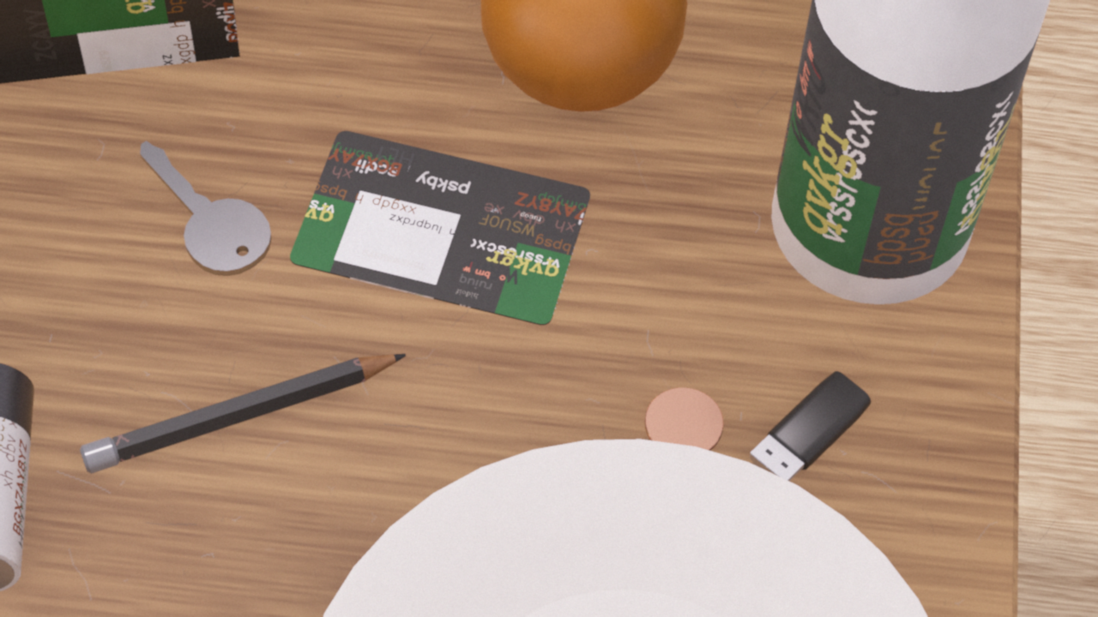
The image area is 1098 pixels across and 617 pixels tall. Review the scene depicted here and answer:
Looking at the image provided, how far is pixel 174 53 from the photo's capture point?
2.554 ft

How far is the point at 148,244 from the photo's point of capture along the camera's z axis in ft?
2.450

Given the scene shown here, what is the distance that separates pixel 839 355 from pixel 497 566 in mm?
132

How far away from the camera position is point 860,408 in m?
0.715

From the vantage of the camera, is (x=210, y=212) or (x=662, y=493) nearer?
(x=662, y=493)

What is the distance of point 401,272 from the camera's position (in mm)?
743

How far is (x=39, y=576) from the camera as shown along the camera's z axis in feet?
2.250

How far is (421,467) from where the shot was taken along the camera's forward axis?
708 millimetres

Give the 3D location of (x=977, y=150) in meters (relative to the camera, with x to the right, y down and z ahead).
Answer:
(0.124, -0.046, 0.680)

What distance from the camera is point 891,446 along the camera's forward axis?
716 millimetres

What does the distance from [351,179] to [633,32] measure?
10.5 centimetres

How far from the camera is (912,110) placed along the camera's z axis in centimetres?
65.5

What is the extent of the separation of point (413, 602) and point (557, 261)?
132mm

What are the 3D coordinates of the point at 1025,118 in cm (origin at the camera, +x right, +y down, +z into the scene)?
(36.2, -14.4, 178.4)

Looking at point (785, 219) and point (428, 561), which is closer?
point (428, 561)

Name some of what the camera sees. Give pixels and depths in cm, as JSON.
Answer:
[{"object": "coin", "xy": [684, 418], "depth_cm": 71.7}, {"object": "key", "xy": [214, 223], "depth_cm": 74.8}]

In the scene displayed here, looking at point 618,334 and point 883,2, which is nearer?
point 883,2

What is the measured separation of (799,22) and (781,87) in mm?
29
